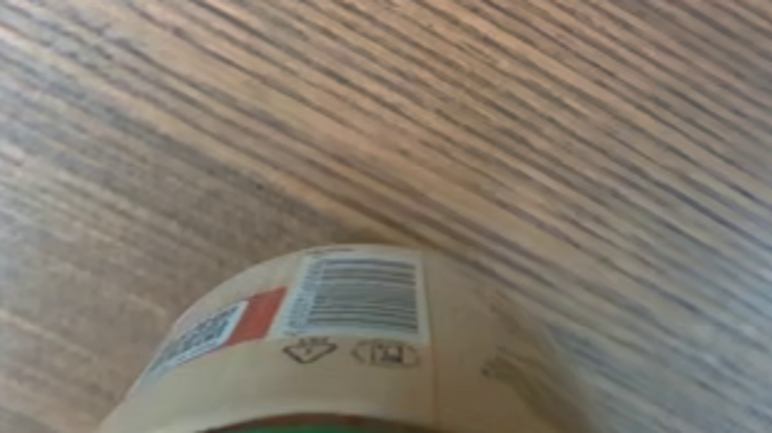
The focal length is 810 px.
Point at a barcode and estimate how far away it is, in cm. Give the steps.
Position in the image: (354, 294)
Opposite edges: (294, 293), (420, 298)
Size in the image = √((420 − 294)² + (298 − 293)²) = 126 px
Actual size ≈ 1.7 cm
Depth = focal length × actual size ÷ size in the image = 810 × 1.7 ÷ 126 = 10.9 cm
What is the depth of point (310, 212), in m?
0.14
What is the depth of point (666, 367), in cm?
15.2
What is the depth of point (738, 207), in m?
0.14
